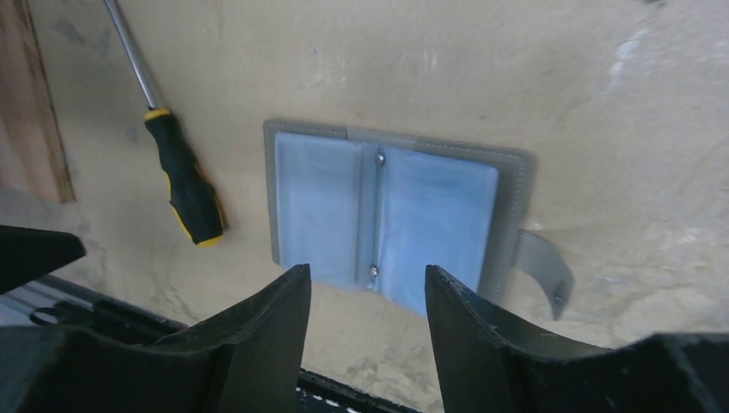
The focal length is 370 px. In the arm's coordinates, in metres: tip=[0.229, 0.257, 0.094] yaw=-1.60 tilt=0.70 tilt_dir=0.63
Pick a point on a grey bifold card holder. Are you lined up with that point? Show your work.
Grey bifold card holder: at (393, 202)
Where the gripper would land if it went straight down: (422, 230)
Gap right in the image ≈ -0.018 m
Gap up in the image ≈ 0.013 m
Image right, in the arm's axes = (cos(yaw), sin(yaw)) = (cos(-1.60), sin(-1.60)) = (-0.029, -1.000)
Image up, in the arm's axes = (-sin(yaw), cos(yaw)) = (1.000, -0.029)
Move = gap right · image right + gap up · image up = -0.018 · (-0.029, -1.000) + 0.013 · (1.000, -0.029) = (0.014, 0.018) m
Target = tip + move = (0.229, 0.257) + (0.014, 0.018) = (0.243, 0.275) m
Length of the move = √(0.014² + 0.018²) = 0.023 m
Lined up (within 0.02 m)? 0.023 ≥ 0.02, so no
